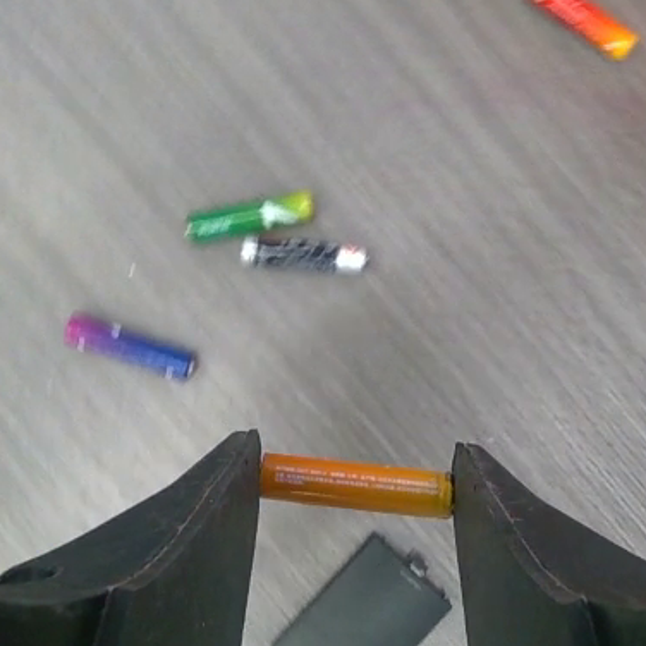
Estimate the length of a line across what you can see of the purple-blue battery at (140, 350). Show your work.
True size: about 4.5 cm
Edge pixels: (66, 327), (195, 367)
Apparent size = sqrt((195 - 66)^2 + (367 - 327)^2) = 135 px
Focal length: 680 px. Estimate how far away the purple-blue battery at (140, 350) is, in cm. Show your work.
Distance from the camera = focal length * true size / apparent size = 680 * 4.5 / 135 = 22.7 cm
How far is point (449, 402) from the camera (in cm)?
24.1
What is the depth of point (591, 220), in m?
0.248
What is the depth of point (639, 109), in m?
0.251
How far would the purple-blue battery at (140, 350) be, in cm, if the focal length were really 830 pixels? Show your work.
Distance from the camera = focal length * true size / apparent size = 830 * 4.5 / 135 = 27.7 cm
